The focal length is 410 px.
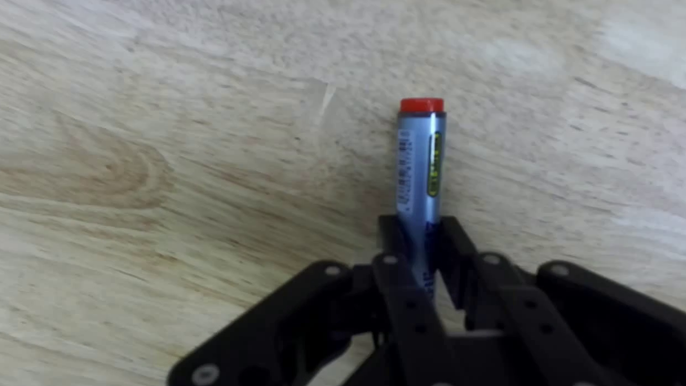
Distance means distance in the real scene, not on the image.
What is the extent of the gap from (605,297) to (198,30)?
6.84 inches

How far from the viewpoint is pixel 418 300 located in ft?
0.324

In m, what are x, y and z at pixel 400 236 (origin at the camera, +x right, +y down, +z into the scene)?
(0.021, 0.016, 0.147)

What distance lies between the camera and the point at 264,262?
188 millimetres

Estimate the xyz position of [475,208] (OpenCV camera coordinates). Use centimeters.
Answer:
(6.1, 0.7, 18.5)

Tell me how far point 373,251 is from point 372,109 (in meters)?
0.065

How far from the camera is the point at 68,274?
0.618ft

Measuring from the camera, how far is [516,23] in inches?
6.77

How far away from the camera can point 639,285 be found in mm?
191

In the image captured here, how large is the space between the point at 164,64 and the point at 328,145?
3.03 inches

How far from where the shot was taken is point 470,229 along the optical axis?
186 millimetres

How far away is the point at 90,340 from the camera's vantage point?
0.635 feet

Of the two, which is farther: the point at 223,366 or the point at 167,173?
the point at 167,173

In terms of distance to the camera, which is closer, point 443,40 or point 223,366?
point 223,366

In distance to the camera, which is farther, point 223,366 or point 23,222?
point 23,222

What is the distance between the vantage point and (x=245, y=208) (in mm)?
184

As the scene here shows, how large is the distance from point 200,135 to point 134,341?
0.342 feet
